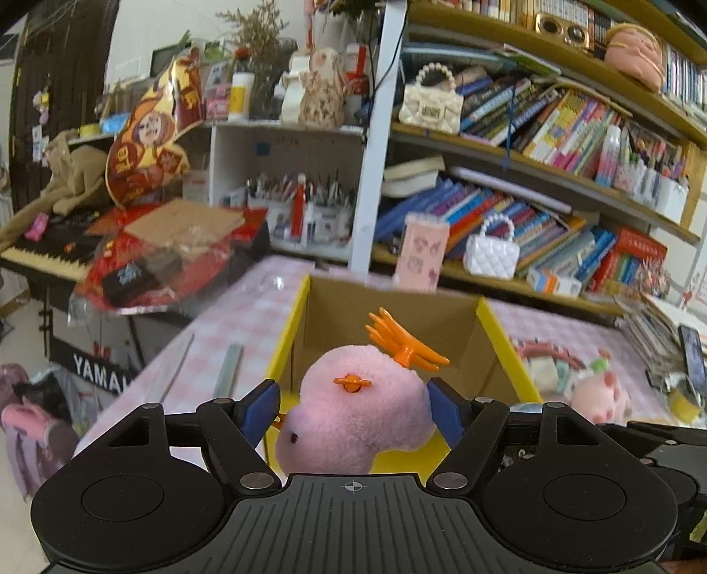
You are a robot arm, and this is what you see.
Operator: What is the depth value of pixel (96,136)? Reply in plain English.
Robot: In camera coordinates, pixel (96,136) has a depth of 728 millimeters.
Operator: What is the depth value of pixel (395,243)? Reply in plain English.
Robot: In camera coordinates, pixel (395,243) has a depth of 747 millimeters.
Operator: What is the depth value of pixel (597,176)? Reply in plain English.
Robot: In camera coordinates, pixel (597,176) has a depth of 587 millimeters.
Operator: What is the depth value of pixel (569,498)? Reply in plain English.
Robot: In camera coordinates, pixel (569,498) has a depth of 47 millimeters.
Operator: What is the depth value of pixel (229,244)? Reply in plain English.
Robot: In camera coordinates, pixel (229,244) has a depth of 622 millimeters.
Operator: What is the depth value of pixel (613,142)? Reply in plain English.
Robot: In camera coordinates, pixel (613,142) has a depth of 525 millimeters.
